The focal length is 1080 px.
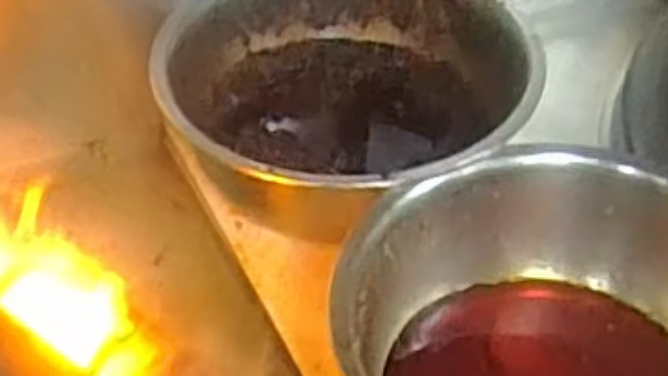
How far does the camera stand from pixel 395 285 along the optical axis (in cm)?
92.9

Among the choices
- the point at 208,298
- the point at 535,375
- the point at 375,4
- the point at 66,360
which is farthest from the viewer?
the point at 375,4

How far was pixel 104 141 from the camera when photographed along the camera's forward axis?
1.199 metres

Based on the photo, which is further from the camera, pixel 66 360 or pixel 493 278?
pixel 493 278

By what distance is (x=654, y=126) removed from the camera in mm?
1252

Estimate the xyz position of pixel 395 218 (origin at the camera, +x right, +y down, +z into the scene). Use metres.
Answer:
(0.052, 0.026, 0.915)

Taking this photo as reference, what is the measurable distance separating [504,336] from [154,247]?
1.263 feet

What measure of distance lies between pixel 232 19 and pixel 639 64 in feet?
1.650

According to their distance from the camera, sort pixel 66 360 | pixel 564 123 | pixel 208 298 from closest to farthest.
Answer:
pixel 66 360, pixel 208 298, pixel 564 123

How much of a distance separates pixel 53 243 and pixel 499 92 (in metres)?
0.616

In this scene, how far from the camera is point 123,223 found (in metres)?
1.149

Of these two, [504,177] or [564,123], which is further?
[564,123]

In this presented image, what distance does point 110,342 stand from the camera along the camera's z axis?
0.746 metres

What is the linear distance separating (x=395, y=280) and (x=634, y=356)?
0.216 metres

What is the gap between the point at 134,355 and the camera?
2.460ft

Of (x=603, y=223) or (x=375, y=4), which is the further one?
(x=375, y=4)

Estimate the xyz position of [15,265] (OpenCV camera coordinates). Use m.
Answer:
(-0.219, 0.053, 0.732)

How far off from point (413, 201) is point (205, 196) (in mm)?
277

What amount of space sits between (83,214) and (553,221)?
497 mm

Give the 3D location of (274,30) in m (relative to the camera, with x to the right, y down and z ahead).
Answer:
(-0.068, -0.181, 1.232)

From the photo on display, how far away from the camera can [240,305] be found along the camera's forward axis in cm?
107.3

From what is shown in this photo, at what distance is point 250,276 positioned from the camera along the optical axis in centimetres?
106.6

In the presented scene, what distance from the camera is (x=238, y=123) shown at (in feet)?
3.800
